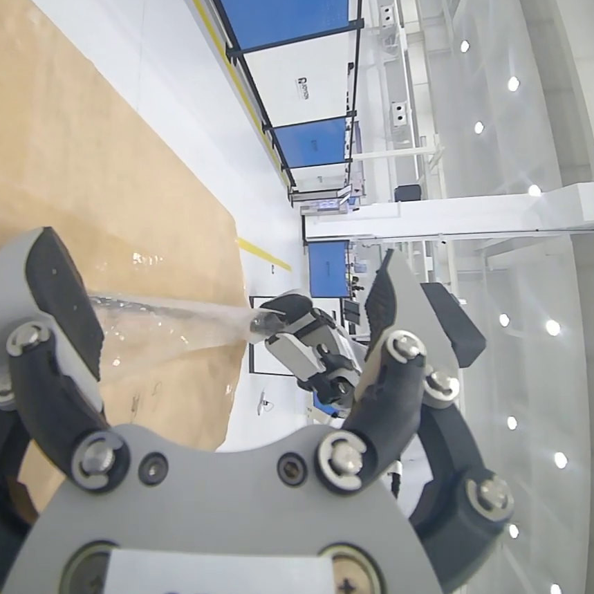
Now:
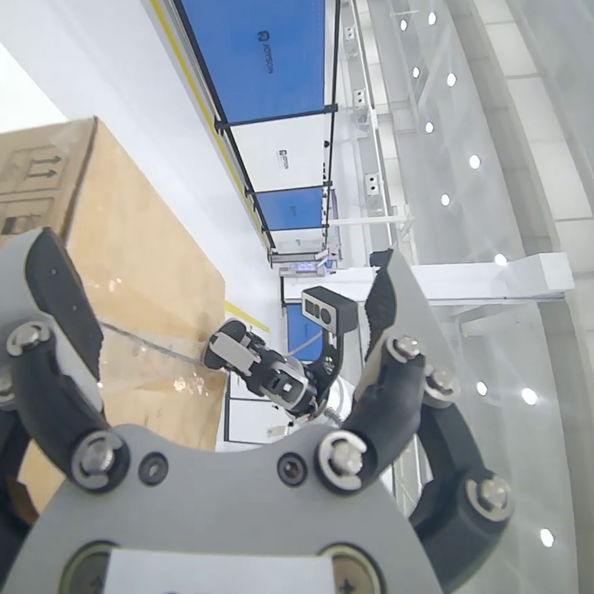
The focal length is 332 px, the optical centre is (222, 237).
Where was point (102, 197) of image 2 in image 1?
[3, 87]
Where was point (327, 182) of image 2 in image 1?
[350, 113]
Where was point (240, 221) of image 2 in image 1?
[259, 159]
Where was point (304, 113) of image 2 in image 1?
[326, 33]
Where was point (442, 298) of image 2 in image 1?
[469, 232]
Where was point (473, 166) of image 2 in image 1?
[511, 88]
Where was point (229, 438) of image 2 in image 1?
[254, 370]
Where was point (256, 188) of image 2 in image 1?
[274, 123]
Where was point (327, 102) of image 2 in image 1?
[352, 18]
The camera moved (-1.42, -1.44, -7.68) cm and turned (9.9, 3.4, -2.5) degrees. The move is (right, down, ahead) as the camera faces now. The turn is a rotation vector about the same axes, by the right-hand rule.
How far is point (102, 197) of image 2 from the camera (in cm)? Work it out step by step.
Same point in image 1: (3, 87)
Lens distortion: too large to triangulate
Estimated depth ≈ 19.9 cm
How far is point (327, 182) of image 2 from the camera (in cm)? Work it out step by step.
Same point in image 1: (350, 113)
Lens distortion: small
With the camera's turn undone = (350, 113) rotated by (-9.9, -3.4, 2.5) degrees = (326, 182)
Shift in x = 326 - 327 = -1 px, too small to triangulate
Estimated depth ≈ 378.5 cm
